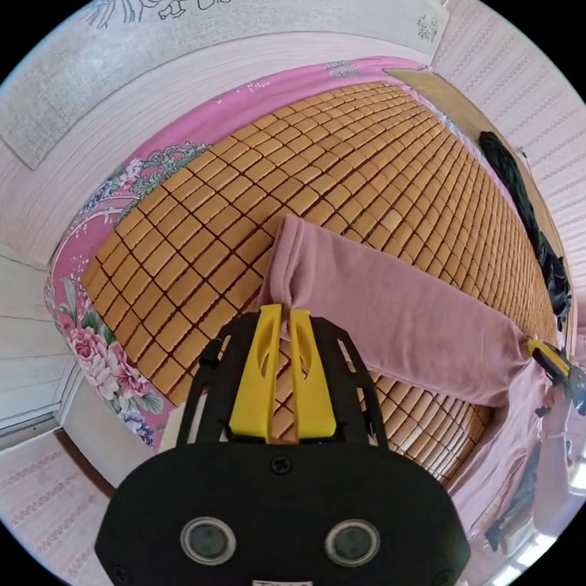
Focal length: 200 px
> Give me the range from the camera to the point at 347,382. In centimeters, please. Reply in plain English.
In this image, the depth of the point at 347,382 is roughly 7.4cm.
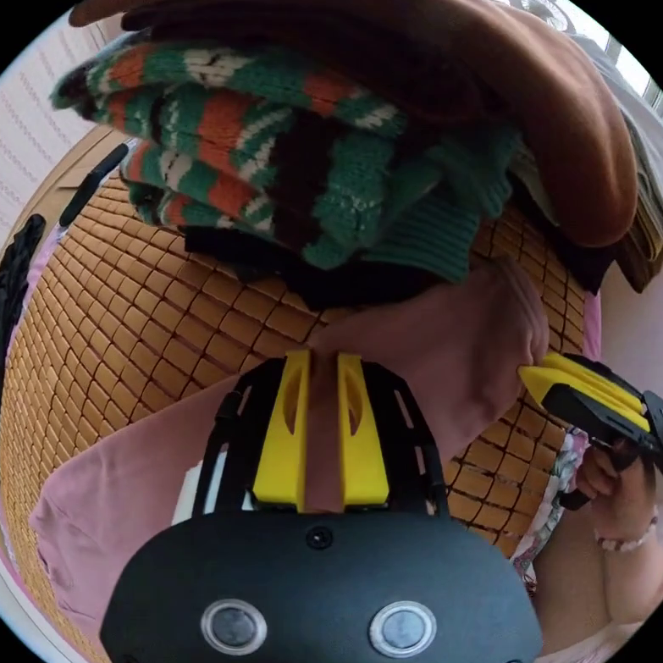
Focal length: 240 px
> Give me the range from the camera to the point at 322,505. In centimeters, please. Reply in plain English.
In this image, the depth of the point at 322,505 is roughly 13.5cm.
